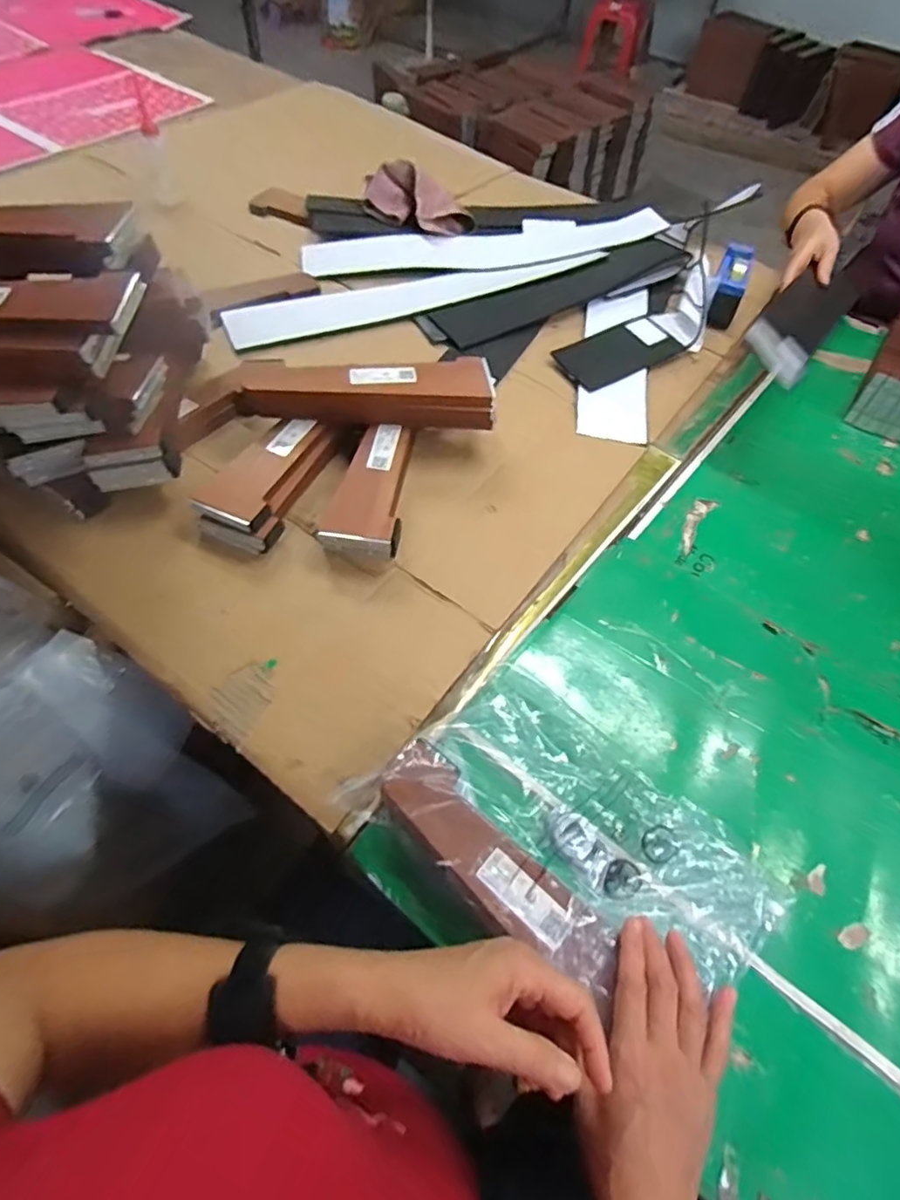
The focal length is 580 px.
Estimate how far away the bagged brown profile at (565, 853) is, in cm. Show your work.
Opposite edges: (410, 746), (717, 988)
Actual span: about 33.4 cm
Span in the image = sqrt((717 - 410)^2 + (988 - 746)^2) = 391 px
Depth = focal length * actual span / span in the image = 580 * 33.4 / 391 = 49.5 cm
